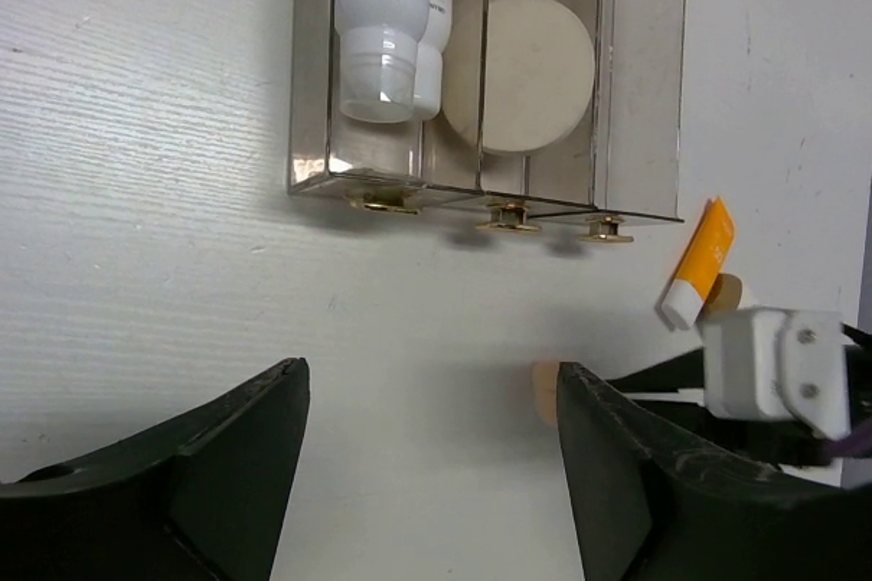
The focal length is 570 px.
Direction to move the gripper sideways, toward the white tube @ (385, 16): left.
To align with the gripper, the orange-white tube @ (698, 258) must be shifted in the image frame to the left.
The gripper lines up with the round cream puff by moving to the right.
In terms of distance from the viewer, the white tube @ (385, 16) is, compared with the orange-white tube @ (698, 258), closer.
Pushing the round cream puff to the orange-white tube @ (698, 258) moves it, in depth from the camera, farther
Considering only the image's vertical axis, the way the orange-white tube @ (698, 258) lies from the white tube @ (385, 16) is down.
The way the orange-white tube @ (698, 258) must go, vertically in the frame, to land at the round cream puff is up.
